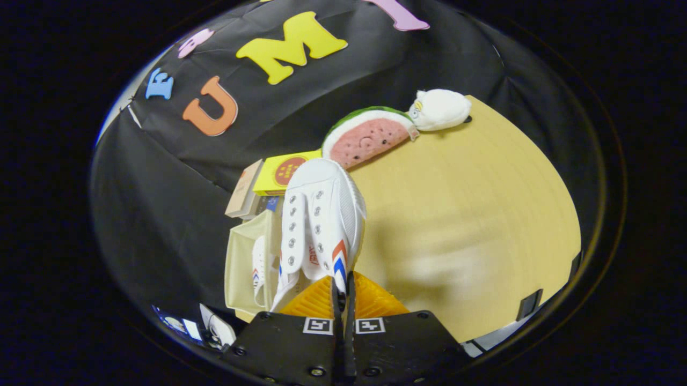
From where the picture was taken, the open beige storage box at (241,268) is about 0.352m away.
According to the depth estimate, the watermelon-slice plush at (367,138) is 0.428m from the camera.
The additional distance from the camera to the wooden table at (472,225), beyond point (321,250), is 0.128m.
